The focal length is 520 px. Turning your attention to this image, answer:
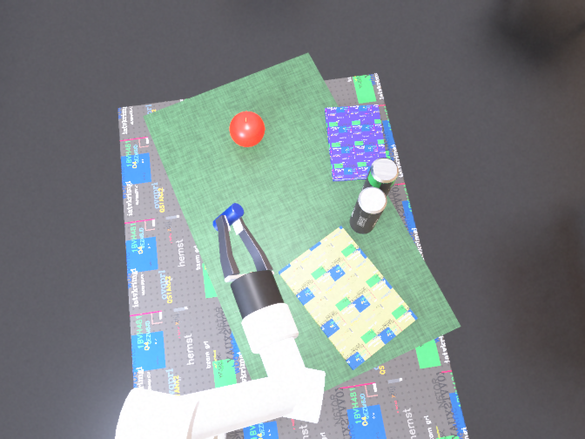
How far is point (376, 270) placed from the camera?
104.0 centimetres

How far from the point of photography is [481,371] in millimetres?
1804

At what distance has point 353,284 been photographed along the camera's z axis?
1.030 meters

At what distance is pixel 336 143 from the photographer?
1131 millimetres

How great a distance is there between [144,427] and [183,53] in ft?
6.298

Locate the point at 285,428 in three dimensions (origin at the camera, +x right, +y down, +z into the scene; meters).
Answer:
(-0.012, 0.384, 0.951)

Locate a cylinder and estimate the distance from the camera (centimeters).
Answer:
(231,214), 80.1 centimeters

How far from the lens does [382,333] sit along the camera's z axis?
39.38 inches

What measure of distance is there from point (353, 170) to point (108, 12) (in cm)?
169.3

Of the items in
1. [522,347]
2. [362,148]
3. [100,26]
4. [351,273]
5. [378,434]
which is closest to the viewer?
[378,434]

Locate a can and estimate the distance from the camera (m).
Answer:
(382, 175), 0.973 m

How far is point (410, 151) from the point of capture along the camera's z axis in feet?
6.794

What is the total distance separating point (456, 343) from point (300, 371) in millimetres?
1265

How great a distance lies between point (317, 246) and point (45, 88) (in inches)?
64.59

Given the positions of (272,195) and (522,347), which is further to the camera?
(522,347)

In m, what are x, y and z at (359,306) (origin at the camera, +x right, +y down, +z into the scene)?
(0.132, 0.170, 1.016)

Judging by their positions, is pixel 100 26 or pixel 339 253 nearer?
pixel 339 253

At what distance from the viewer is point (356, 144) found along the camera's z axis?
3.713ft

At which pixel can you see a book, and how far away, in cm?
(347,297), 102.1 cm

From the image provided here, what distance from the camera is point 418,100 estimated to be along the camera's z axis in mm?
2148
